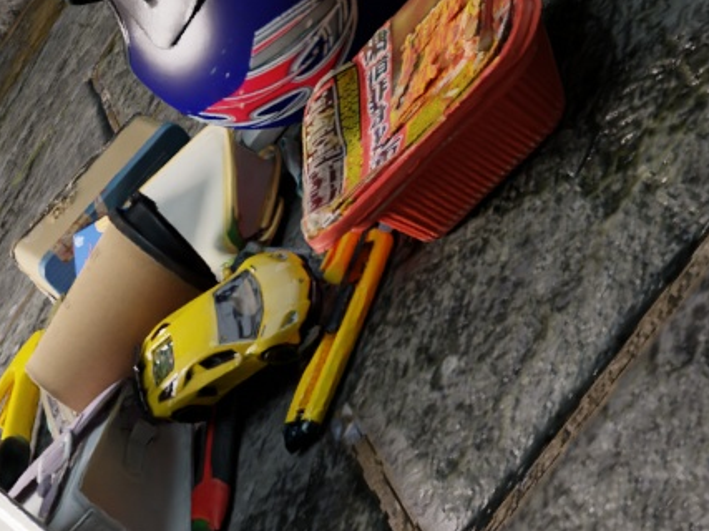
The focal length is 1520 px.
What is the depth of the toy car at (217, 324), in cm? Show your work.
Opposite edges: (141, 390), (318, 278)
Physical span ~ 12.9 cm
Span in pixels = sqrt((318 - 141)**2 + (390 - 278)**2) = 209 px
Distance = focal length * physical span / span in pixels = 1520 * 12.9 / 209 = 93.8 cm
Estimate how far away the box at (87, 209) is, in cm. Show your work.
Opposite edges: (170, 121), (37, 289)
Physical span ~ 17.6 cm
Span in pixels = sqrt((170 - 37)**2 + (289 - 121)**2) = 214 px
Distance = focal length * physical span / span in pixels = 1520 * 17.6 / 214 = 125.0 cm
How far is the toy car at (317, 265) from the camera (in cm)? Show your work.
Opposite edges: (235, 256), (356, 256)
Physical span ~ 7.7 cm
Span in pixels = 356 - 235 = 121 px
Distance = focal length * physical span / span in pixels = 1520 * 7.7 / 121 = 96.7 cm
